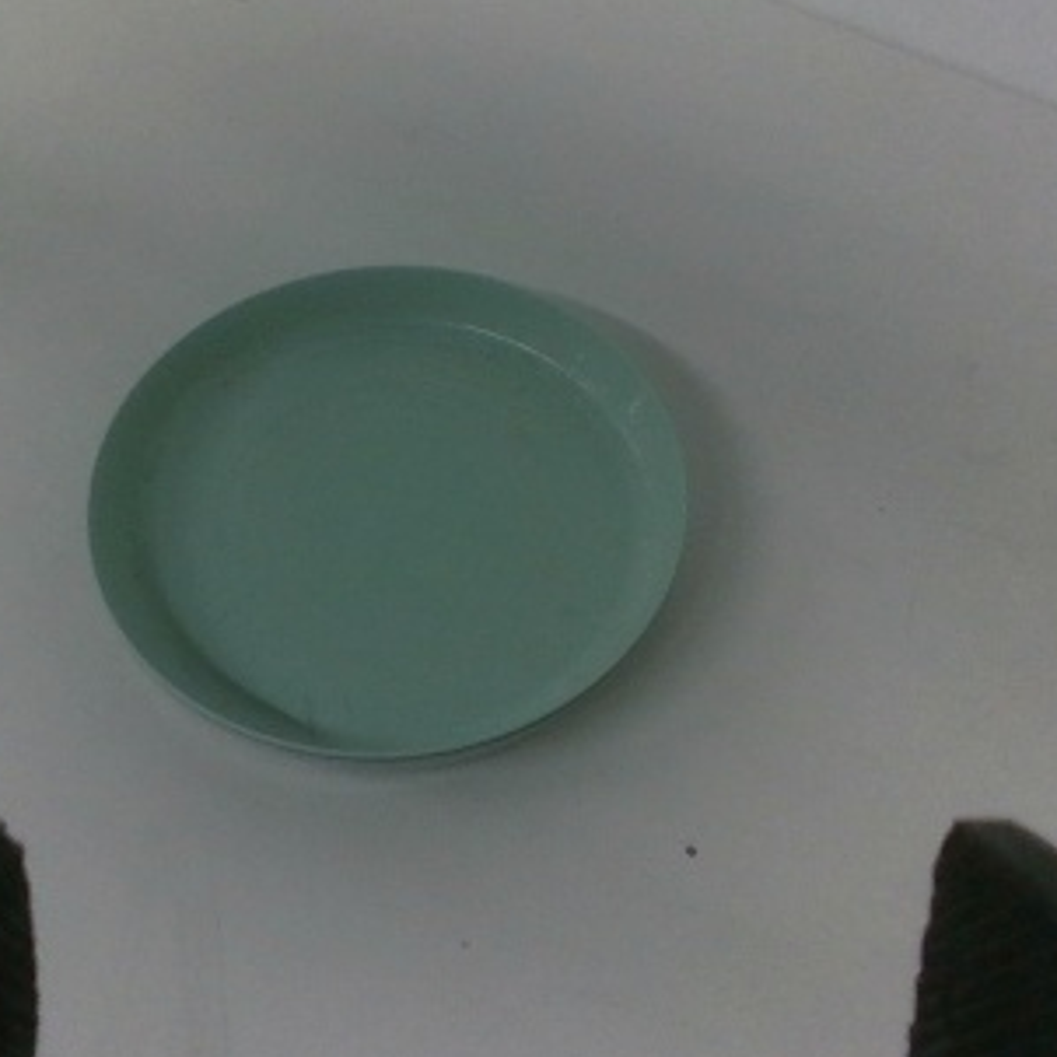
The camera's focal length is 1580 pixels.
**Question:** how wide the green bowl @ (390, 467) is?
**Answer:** 19 centimeters

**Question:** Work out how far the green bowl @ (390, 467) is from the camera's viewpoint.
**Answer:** 52 centimeters

